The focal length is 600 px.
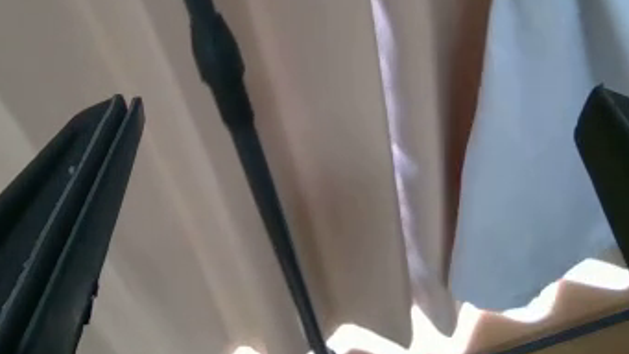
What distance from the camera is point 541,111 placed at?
71.3 centimetres

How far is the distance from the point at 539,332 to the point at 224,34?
83.7 centimetres

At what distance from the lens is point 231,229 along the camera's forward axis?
0.87 m

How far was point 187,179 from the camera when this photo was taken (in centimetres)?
79.0

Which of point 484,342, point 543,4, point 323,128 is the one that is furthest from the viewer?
point 484,342

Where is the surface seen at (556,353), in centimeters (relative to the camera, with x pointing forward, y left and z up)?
(108.8, -43.1, -31.3)

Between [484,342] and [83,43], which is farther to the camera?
[484,342]

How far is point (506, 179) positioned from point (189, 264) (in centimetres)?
47.8

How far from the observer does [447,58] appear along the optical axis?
2.361ft

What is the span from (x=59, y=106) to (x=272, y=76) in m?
0.24

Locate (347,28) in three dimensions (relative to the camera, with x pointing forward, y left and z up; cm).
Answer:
(67.7, -3.8, 17.0)

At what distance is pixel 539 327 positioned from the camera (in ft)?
3.65

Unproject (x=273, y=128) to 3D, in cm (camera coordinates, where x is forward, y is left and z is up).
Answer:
(74.4, 5.1, 6.1)

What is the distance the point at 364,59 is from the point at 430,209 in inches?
11.37

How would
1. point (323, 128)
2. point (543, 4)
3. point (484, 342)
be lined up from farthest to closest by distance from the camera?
point (484, 342)
point (323, 128)
point (543, 4)

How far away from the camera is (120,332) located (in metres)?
1.01

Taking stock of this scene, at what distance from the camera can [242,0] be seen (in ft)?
2.04

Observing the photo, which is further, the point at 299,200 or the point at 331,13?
the point at 299,200

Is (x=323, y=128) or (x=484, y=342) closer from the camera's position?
(x=323, y=128)

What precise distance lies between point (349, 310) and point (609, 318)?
1.578 feet

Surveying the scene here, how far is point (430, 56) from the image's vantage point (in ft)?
2.32

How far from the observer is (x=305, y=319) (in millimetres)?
895

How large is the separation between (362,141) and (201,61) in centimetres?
27.0
